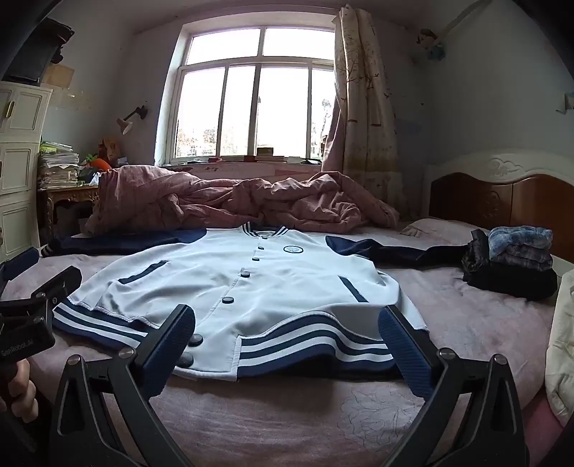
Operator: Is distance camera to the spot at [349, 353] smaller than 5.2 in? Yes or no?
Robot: No.
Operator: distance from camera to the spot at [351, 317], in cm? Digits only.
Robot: 23.9
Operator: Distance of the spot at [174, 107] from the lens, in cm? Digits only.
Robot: 151.5
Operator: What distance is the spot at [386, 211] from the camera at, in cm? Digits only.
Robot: 110.1
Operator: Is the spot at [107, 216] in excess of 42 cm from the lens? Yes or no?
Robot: Yes.
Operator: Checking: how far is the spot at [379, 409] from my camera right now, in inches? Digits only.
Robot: 5.2
